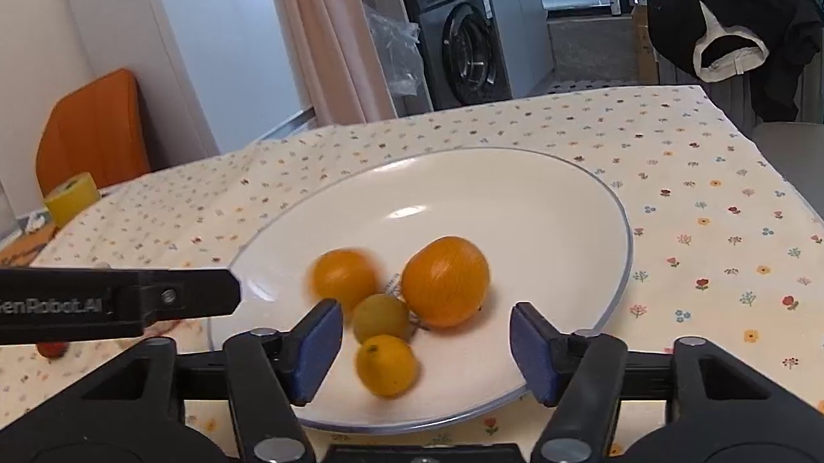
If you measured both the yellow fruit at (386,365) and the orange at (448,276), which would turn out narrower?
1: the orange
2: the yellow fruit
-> 2
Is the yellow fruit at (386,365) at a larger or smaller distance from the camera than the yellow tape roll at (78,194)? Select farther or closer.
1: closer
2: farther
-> 1
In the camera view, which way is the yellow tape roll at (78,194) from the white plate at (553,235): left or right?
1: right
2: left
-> 2
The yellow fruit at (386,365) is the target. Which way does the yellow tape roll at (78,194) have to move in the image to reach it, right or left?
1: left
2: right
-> 2
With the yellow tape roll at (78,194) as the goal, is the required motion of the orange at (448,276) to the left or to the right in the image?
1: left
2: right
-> 1
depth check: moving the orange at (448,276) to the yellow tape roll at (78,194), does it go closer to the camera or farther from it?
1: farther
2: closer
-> 1
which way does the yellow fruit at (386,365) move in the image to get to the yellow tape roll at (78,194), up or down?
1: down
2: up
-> 2
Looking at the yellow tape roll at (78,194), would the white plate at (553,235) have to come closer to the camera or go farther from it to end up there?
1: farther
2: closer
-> 1
